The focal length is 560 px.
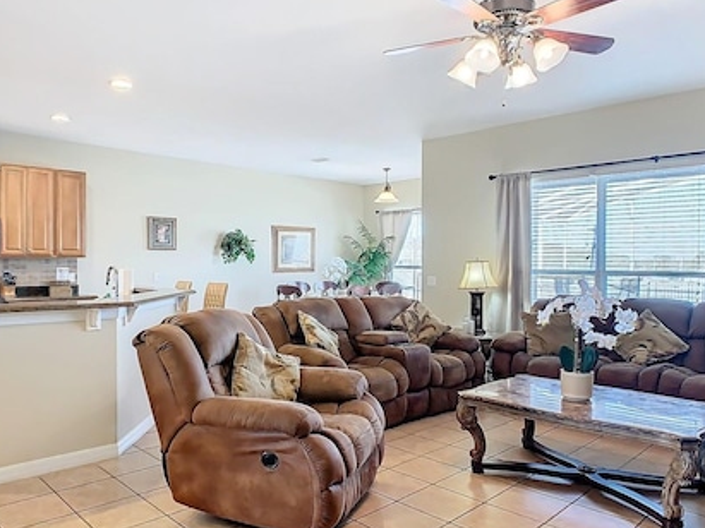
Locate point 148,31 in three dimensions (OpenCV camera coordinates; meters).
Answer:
(-1.27, -1.43, 3.41)

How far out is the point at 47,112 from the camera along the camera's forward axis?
17.1 feet

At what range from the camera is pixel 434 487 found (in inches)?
129

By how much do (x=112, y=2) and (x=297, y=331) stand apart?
8.43ft

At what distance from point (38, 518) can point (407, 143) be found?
5.41 m

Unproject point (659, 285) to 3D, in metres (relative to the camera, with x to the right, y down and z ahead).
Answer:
(2.71, 0.19, 5.22)

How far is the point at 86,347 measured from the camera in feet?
11.5

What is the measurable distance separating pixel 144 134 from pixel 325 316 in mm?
3165

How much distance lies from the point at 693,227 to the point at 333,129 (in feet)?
11.3

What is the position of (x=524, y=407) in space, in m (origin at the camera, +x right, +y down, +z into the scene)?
(0.97, 0.82, 3.29)

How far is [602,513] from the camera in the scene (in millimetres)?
3036

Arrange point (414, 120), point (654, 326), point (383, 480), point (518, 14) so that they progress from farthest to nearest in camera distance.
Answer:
point (414, 120), point (654, 326), point (383, 480), point (518, 14)

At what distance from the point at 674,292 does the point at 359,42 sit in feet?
11.7

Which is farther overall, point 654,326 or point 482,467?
point 654,326

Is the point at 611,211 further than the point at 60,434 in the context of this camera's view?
Yes

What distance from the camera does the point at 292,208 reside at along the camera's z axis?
362 inches

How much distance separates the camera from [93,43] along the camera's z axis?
3.57 meters

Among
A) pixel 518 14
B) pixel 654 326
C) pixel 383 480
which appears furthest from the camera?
pixel 654 326

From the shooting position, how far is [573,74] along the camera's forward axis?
4.45 meters

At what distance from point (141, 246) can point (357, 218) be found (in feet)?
14.0

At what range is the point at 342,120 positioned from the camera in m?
5.70

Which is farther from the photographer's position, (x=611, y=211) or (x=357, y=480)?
(x=611, y=211)

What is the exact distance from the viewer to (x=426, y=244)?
6.73 meters
